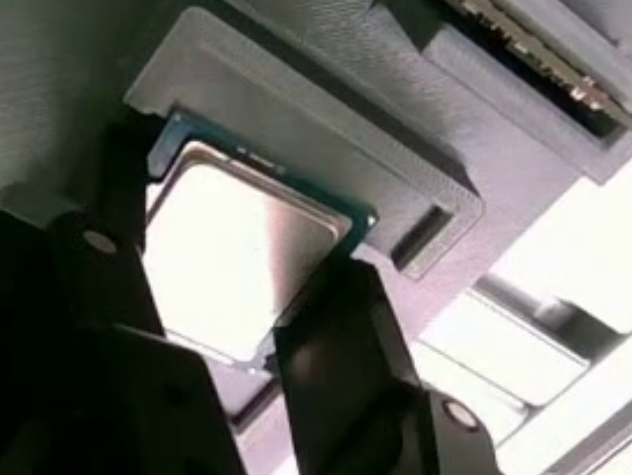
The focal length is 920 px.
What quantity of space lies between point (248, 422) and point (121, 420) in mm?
91

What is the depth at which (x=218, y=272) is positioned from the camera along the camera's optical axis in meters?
0.148

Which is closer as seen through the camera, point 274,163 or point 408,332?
point 274,163

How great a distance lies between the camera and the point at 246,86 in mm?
135

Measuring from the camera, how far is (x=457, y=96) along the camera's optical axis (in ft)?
0.500

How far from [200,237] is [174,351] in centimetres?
5.2

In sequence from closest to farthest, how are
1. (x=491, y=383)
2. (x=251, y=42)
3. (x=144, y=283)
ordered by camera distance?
(x=144, y=283)
(x=251, y=42)
(x=491, y=383)

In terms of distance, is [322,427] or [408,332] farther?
[408,332]

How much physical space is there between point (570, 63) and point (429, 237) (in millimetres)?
37

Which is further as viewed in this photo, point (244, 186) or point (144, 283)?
point (244, 186)

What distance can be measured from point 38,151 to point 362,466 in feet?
0.235

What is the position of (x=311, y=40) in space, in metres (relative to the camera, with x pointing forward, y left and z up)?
(0.144, 0.001, 0.030)

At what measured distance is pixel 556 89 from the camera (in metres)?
0.131

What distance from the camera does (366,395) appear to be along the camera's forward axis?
0.133 m

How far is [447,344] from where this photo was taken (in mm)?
191

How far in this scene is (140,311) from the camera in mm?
101

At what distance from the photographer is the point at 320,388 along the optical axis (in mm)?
144

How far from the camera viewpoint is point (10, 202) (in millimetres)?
120

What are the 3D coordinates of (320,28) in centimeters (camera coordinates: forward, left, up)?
(14.3, 0.0, 3.1)

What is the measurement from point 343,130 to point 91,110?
4.0 centimetres

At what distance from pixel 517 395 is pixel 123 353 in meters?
0.130

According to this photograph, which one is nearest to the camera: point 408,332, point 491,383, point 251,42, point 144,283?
point 144,283

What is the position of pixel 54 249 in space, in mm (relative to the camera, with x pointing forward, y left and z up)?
(105, 31, -1)
